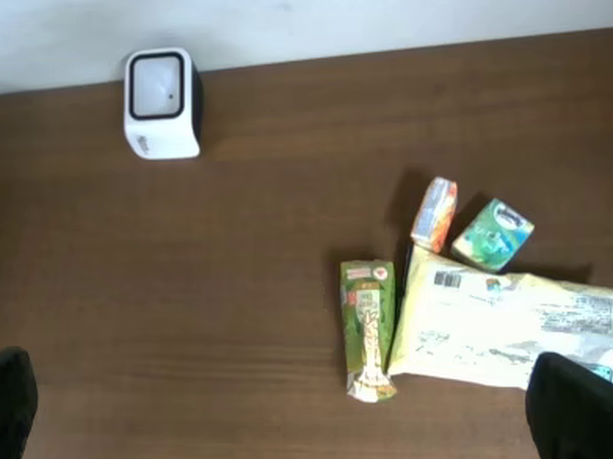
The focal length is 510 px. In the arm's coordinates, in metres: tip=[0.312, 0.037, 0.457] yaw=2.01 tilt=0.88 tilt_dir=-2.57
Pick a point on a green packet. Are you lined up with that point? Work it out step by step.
Green packet: at (366, 276)
Going straight down, the gripper lands at: (355, 422)
Offset right in the picture: about 0.020 m
Offset up in the picture: about 0.136 m
Picture right, in the arm's axes = (cos(yaw), sin(yaw)) = (cos(2.01), sin(2.01)) = (-0.425, 0.905)
Picture up, in the arm's axes = (-sin(yaw), cos(yaw)) = (-0.905, -0.425)
Move = offset right * picture right + offset up * picture up = 0.020 * (-0.425, 0.905) + 0.136 * (-0.905, -0.425) = (-0.132, -0.040) m
Goal = tip + move = (0.312, 0.037) + (-0.132, -0.040) = (0.180, -0.003) m
Distance to move = sqrt((-0.132)^2 + (-0.040)^2) = 0.138 m
Lined up (within 0.02 m)? 0.138 >= 0.02, so no
